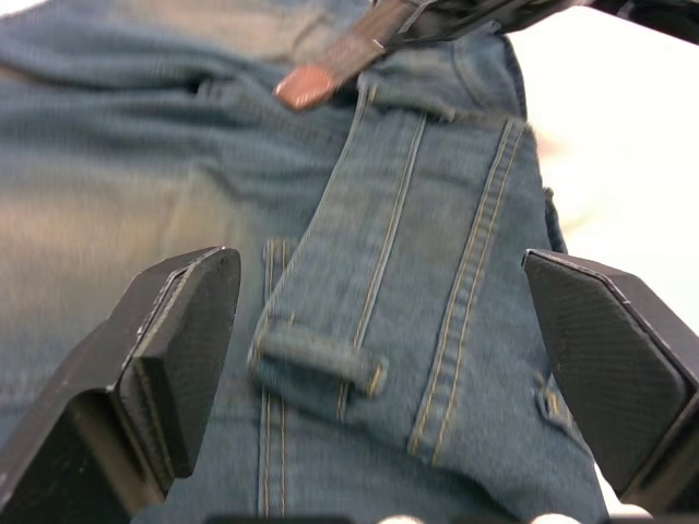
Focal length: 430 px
Depth estimate for the surface at <132, 484>, please. I need it in mm.
Answer:
65
Compute the norm of the vector from the surface at <498, 75> to the surface at <132, 484>. I need it in mm.
Answer:
303
Give the depth of the surface at <498, 75> relative to the camera. I need it in mm.
Answer:
286
What's the distance between the surface at <668, 415> and the surface at <165, 383>? I need it in mm.
Answer:
73
Which one's nearer, the surface at <560, 213> or the surface at <618, 408>?
Answer:
surface at <618, 408>
How far from the camera would you say the surface at <668, 415> is? I need it in mm.
Answer:
61
